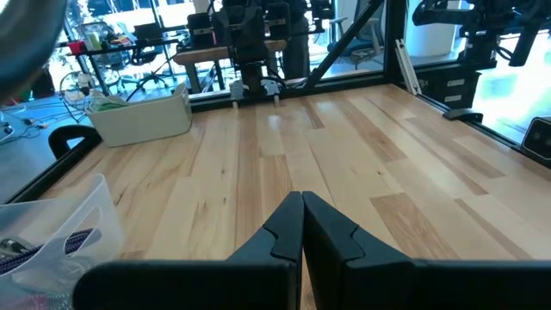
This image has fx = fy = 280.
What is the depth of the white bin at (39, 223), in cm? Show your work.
Real size ≈ 12.6 cm
Edges: (17, 241), (122, 241)
Size in the image = 122 - 17 = 105 px
Distance = focal length · real size / size in the image = 280 · 12.6 / 105 = 33.6 cm
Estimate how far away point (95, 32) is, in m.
3.392
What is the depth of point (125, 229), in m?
0.355
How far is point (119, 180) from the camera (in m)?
0.467
